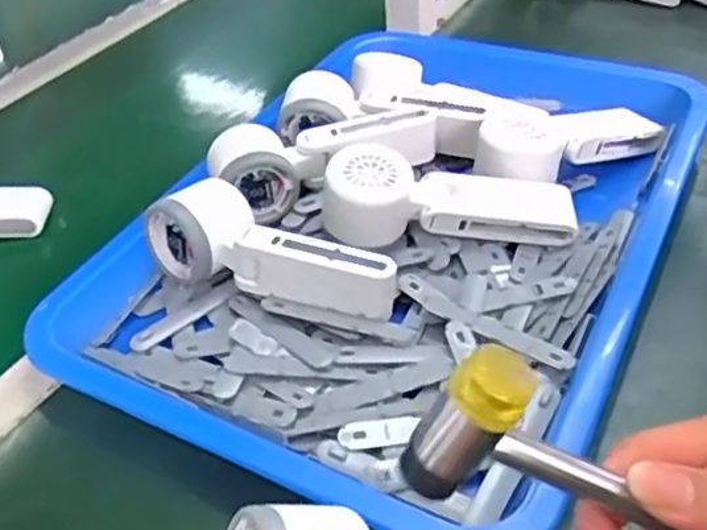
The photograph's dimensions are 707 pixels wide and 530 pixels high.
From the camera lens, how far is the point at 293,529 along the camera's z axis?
1.149ft

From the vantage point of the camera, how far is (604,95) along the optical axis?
0.67 meters

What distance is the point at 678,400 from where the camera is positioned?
441 mm

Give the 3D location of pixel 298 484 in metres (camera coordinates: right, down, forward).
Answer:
(-0.026, 0.105, 0.374)

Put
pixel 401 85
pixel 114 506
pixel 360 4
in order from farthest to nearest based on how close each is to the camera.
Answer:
1. pixel 360 4
2. pixel 401 85
3. pixel 114 506

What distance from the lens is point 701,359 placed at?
47.2cm

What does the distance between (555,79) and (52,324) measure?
46.6 cm

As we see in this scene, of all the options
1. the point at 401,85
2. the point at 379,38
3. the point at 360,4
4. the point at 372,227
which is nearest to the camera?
the point at 372,227

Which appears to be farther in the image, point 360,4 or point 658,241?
point 360,4

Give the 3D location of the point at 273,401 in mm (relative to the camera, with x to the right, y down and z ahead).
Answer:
(-45, 76, 437)

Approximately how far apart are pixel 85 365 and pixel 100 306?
6.4cm

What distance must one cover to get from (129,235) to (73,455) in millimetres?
150

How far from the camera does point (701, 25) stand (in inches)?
32.43

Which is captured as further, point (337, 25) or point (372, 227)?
point (337, 25)

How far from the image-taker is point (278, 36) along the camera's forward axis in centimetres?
138.3

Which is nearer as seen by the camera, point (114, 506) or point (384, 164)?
point (114, 506)

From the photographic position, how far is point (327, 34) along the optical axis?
1372 millimetres

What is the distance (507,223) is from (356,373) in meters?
0.15

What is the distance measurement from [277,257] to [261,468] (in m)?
0.14

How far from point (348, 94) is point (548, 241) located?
209 millimetres

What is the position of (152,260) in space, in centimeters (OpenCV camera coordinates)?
(-13.6, -0.3, 52.1)

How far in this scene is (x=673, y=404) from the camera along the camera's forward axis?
44.2cm

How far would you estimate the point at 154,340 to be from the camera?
0.49 meters
